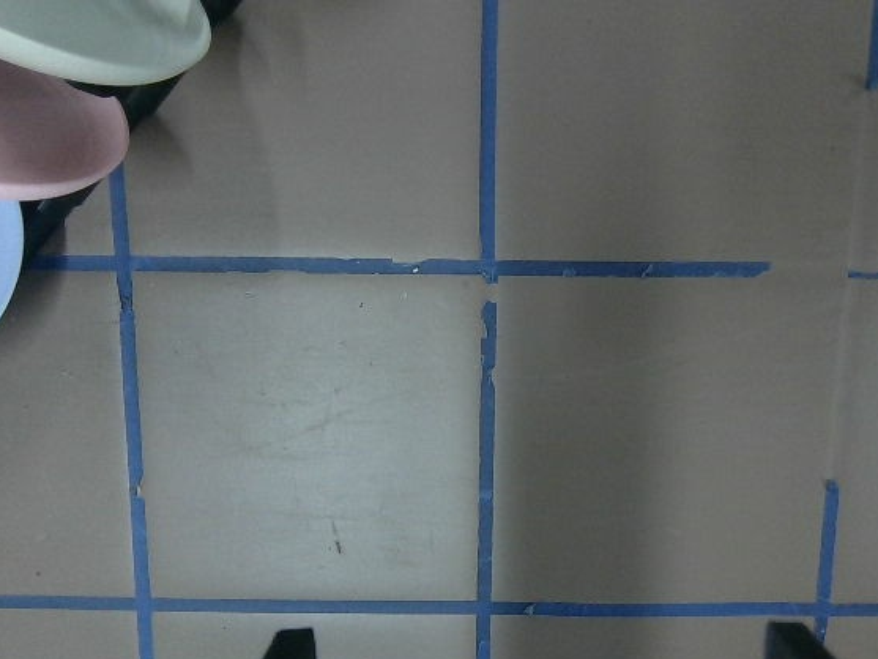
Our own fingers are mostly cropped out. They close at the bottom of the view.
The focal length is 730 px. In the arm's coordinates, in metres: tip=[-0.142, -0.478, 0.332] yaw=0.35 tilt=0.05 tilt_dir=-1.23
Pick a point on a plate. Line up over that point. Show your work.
Plate: pixel (123, 43)
Where the gripper would land: (495, 389)
Offset right in the picture: about -0.168 m
Offset up in the picture: about 0.181 m
Picture right, in the arm's axes = (cos(yaw), sin(yaw)) = (cos(0.35), sin(0.35)) = (0.939, 0.343)
Picture up, in the arm's axes = (-sin(yaw), cos(yaw)) = (-0.343, 0.939)
Move = offset right * picture right + offset up * picture up = -0.168 * (0.939, 0.343) + 0.181 * (-0.343, 0.939) = (-0.220, 0.112) m
Target = tip + move = (-0.142, -0.478) + (-0.220, 0.112) = (-0.362, -0.366) m
Length of the move = sqrt((-0.220)^2 + 0.112^2) = 0.247 m
Lined up already (within 0.02 m)? 0.247 >= 0.02, so no
